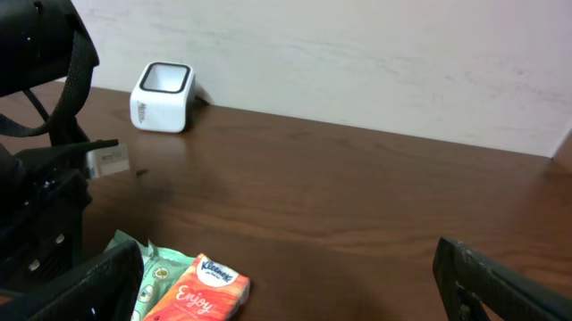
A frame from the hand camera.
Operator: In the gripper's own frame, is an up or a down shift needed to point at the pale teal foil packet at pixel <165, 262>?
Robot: Down
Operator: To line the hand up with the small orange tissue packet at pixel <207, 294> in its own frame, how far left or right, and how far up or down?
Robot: 5.7 cm to the left and 11.0 cm down
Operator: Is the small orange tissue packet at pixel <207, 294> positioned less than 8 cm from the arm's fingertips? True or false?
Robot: False
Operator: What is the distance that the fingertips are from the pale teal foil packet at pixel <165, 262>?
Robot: 18.1 cm
